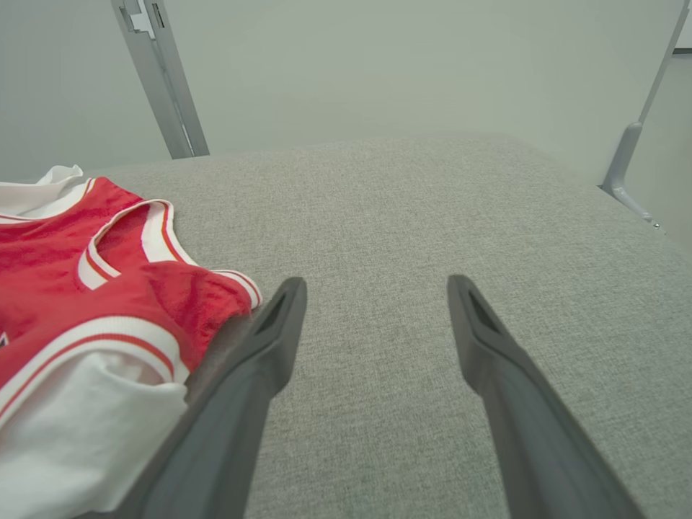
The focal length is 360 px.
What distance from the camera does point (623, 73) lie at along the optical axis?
699 mm

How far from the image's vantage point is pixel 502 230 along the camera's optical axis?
266 millimetres

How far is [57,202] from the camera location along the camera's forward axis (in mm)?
310

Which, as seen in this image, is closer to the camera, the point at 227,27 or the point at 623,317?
the point at 623,317

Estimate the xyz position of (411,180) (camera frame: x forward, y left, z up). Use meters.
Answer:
(0.333, -0.062, 0.074)

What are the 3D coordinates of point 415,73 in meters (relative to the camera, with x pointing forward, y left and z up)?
(0.670, -0.133, 0.355)

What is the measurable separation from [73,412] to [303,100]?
66.1cm

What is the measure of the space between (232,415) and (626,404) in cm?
19.0

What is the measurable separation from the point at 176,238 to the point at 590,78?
33.27 inches

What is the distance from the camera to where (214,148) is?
0.722 metres

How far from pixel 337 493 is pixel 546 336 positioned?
0.136 meters

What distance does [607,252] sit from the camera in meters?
0.246

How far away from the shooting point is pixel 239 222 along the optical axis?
287 mm

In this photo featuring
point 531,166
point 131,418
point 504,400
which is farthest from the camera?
point 531,166

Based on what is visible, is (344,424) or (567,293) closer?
(344,424)

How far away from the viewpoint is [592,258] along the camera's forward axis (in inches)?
9.47

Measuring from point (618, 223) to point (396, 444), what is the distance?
10.21 inches

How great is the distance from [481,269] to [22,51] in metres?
0.782

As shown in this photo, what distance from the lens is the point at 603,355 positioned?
183 mm

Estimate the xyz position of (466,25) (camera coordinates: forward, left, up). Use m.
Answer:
(0.625, -0.219, 0.424)

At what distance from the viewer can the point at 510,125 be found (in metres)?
0.751

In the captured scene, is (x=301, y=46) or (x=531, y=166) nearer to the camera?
(x=531, y=166)

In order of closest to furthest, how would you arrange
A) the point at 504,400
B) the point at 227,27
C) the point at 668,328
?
1. the point at 504,400
2. the point at 668,328
3. the point at 227,27
